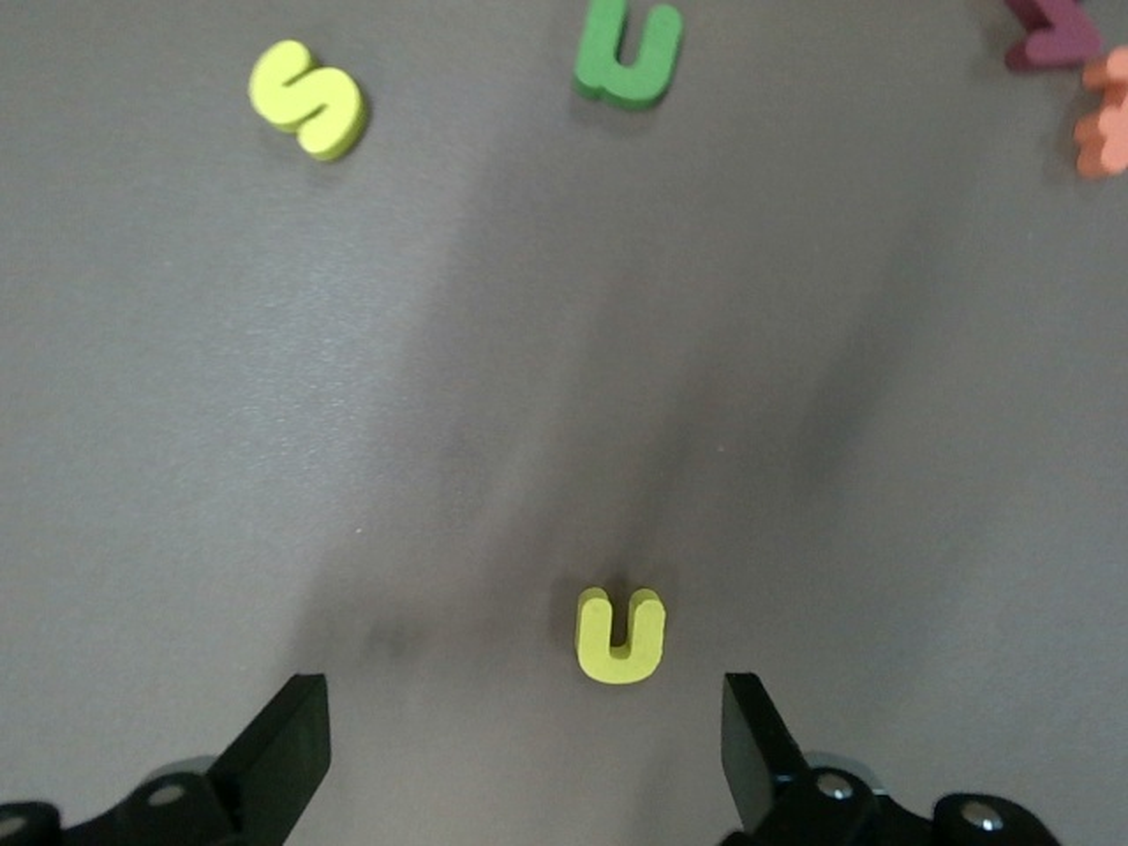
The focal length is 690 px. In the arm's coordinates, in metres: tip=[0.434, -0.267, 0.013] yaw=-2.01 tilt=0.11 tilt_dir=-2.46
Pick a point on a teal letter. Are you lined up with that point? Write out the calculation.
Teal letter: pixel (637, 87)
Going straight down, the gripper lands at: (523, 649)
Error right in the image ≈ 0.031 m
Error up in the image ≈ 0.145 m
Image right, in the arm's axes = (cos(yaw), sin(yaw)) = (cos(-2.01), sin(-2.01)) = (-0.425, -0.905)
Image up, in the arm's axes = (-sin(yaw), cos(yaw)) = (0.905, -0.425)
Move = error right · image right + error up · image up = 0.031 · (-0.425, -0.905) + 0.145 · (0.905, -0.425) = (0.118, -0.090) m
Target = tip + move = (0.434, -0.267) + (0.118, -0.090) = (0.552, -0.357) m
Distance to move = √(0.118² + (-0.090)²) = 0.148 m
Lined up (within 0.02 m)? 0.148 ≥ 0.02, so no
